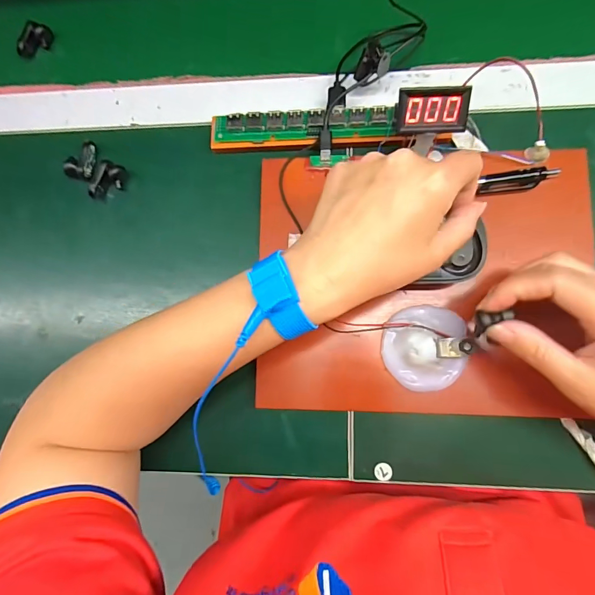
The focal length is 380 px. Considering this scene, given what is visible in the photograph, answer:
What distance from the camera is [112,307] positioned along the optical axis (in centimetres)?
32.9

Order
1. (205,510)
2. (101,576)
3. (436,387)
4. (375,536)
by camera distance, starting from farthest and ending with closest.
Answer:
(205,510), (436,387), (375,536), (101,576)

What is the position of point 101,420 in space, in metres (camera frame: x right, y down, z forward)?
(-0.121, 0.076, 0.238)

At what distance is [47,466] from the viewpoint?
227 mm

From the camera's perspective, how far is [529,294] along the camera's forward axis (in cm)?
21.9

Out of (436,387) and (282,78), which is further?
(282,78)

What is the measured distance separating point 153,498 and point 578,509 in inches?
16.90

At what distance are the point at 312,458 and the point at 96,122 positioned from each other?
0.347 m

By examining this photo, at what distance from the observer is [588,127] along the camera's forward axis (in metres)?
0.311

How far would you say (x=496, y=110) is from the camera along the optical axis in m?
0.325

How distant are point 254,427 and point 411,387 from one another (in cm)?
12.5

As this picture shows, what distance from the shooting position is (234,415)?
302mm

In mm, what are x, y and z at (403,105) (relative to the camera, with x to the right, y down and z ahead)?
(71, -130, 260)

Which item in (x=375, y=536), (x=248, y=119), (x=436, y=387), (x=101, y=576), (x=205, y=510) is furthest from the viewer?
(x=205, y=510)

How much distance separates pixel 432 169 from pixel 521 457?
0.240m

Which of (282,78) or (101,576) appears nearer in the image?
(101,576)

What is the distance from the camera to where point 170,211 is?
34.0 cm

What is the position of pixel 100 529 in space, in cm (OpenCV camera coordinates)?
(-9.7, 11.4, 18.9)

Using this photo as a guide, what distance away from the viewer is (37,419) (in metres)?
0.236

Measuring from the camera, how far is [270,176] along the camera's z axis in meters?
0.316

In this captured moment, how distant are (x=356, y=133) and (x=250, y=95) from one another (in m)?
0.107

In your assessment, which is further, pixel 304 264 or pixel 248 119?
pixel 248 119

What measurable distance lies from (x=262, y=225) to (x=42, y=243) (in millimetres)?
202
